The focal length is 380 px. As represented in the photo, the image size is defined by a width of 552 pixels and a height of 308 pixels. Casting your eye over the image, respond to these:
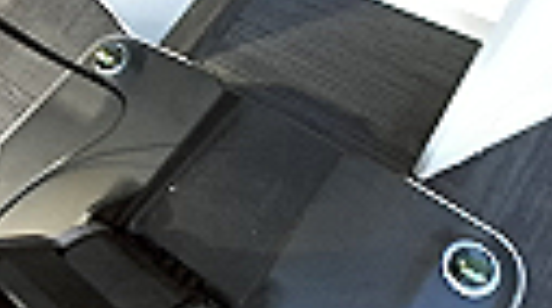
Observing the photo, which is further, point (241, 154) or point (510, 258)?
point (241, 154)

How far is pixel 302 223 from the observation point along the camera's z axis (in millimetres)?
446

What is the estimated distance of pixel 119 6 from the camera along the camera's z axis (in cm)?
68.6

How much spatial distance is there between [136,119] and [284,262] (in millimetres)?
284

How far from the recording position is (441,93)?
0.752m

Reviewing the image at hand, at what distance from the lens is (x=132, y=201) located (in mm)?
480

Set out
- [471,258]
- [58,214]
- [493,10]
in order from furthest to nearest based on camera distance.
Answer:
[493,10]
[58,214]
[471,258]

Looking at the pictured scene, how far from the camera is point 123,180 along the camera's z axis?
491mm

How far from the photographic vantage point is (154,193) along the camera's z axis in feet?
1.640

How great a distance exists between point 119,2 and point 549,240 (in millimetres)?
858

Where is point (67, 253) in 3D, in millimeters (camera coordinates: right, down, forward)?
(-200, 96, 364)

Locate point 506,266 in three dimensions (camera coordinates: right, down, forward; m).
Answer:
(0.246, 0.121, 0.398)

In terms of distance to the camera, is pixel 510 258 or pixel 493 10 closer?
pixel 510 258

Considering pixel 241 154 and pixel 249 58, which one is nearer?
pixel 241 154

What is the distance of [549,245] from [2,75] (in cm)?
123.6

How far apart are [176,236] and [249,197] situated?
0.105 m

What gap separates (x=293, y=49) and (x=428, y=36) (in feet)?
0.932

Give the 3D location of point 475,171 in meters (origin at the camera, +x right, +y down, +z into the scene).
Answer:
(0.372, 0.032, 0.698)

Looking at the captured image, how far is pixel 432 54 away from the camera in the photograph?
78.1cm

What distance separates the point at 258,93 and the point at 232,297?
1.600ft

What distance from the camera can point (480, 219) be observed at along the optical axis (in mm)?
672

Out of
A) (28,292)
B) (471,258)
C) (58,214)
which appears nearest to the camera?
(28,292)

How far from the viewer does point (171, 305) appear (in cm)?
35.3
